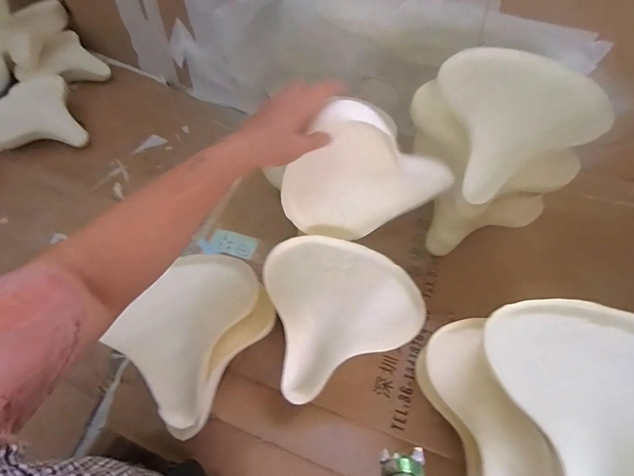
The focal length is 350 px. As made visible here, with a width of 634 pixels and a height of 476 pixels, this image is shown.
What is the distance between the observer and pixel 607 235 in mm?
689

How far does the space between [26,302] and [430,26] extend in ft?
2.47

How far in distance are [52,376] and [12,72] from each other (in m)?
1.16

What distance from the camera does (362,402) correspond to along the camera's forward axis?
577 millimetres

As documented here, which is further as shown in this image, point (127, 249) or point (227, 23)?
point (227, 23)

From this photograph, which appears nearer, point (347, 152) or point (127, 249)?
point (127, 249)

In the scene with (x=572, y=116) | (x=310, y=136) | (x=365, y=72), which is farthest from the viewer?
(x=365, y=72)

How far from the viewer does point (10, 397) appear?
23.4 cm

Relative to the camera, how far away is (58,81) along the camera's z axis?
945 millimetres

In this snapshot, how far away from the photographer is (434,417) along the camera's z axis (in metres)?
0.57

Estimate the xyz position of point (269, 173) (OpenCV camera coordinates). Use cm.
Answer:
(-10.1, -13.7, 74.3)

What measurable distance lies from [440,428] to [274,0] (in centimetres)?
88.8

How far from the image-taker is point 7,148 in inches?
37.38

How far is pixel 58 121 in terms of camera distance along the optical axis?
0.92 metres

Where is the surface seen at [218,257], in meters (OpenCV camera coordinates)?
(-0.170, 0.034, 0.605)

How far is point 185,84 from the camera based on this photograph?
3.588 ft

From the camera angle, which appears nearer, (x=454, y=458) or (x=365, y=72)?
(x=454, y=458)

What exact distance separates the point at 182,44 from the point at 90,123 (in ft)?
1.16

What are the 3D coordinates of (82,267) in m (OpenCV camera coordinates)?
(-0.216, 0.027, 0.326)

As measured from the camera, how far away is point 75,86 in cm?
109.4

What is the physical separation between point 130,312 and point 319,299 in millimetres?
299

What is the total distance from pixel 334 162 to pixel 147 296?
37.2cm

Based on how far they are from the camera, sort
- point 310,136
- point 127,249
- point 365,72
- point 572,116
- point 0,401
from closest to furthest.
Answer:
point 0,401 < point 127,249 < point 310,136 < point 572,116 < point 365,72
